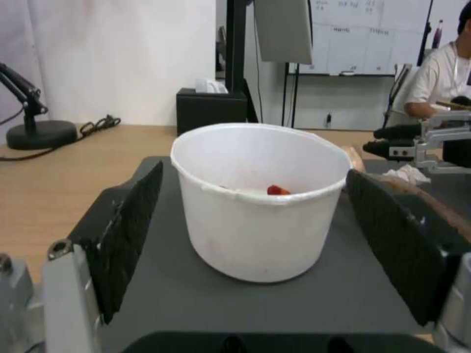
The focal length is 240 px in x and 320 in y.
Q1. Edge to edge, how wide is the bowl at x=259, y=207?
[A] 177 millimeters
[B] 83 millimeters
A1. A

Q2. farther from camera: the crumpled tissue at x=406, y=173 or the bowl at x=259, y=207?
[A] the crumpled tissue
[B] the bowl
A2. A

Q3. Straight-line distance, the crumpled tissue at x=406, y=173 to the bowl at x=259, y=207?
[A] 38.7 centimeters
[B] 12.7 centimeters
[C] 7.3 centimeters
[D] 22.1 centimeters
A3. A

